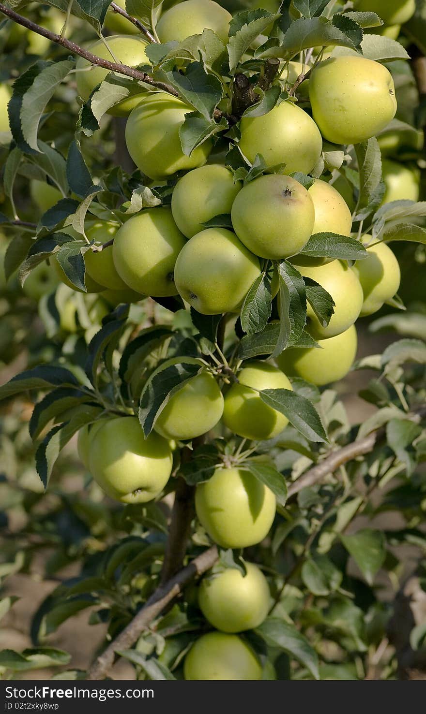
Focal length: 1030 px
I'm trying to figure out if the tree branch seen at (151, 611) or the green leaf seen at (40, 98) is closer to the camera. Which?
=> The green leaf is closer to the camera.
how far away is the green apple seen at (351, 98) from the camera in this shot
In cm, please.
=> That's 80.2 centimetres.
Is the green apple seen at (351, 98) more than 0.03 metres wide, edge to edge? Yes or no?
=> Yes.
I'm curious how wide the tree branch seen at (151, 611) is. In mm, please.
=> It's about 16 millimetres across.
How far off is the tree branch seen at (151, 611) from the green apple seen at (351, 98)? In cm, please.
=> Around 54.2 centimetres.
